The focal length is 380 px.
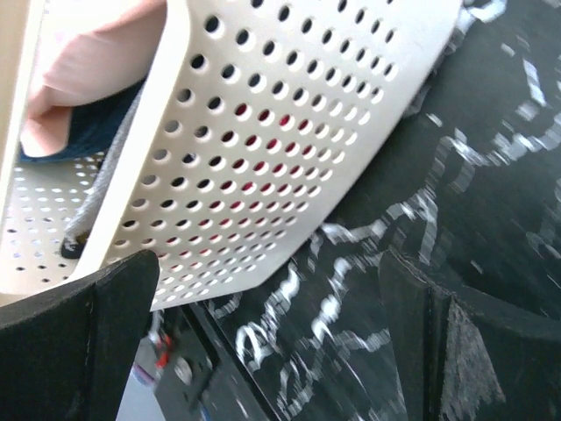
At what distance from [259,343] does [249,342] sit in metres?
0.011

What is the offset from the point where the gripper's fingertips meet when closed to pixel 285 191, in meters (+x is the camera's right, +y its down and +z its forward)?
(0.008, -0.027, 0.027)

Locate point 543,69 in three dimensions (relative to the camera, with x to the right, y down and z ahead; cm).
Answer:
(10.4, -5.6, 14.8)

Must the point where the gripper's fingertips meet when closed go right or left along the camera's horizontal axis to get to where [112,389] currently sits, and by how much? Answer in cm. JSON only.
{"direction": "left", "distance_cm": 4.3}

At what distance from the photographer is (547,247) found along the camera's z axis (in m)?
0.145

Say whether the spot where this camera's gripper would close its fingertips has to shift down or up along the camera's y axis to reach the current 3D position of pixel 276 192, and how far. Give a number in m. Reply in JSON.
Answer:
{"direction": "up", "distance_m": 0.027}

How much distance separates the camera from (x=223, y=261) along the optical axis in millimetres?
197

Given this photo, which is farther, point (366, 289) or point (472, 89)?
point (366, 289)

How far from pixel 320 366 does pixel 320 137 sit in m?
0.141

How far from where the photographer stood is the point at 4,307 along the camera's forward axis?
0.282 feet

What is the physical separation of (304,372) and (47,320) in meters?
0.185

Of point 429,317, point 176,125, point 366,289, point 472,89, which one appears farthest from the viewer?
point 366,289

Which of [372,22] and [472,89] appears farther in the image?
[472,89]

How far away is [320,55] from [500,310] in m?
0.095

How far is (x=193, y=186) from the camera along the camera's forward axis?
14.3 centimetres

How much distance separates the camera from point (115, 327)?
0.111 meters

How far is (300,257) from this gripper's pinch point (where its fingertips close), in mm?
93

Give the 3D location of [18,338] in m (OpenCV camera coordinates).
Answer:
(-0.048, 0.023, 0.070)

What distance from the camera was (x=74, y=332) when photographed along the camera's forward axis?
0.089 m

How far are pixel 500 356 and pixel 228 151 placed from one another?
103mm

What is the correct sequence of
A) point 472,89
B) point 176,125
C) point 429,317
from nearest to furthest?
1. point 429,317
2. point 176,125
3. point 472,89

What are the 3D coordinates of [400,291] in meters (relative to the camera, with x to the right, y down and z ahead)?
(0.040, 0.027, 0.125)

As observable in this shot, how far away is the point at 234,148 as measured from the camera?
139 millimetres

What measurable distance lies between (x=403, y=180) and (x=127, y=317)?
14.0cm

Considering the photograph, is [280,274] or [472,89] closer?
[472,89]

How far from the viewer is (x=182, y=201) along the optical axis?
0.481 feet

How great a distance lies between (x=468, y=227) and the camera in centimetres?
16.7
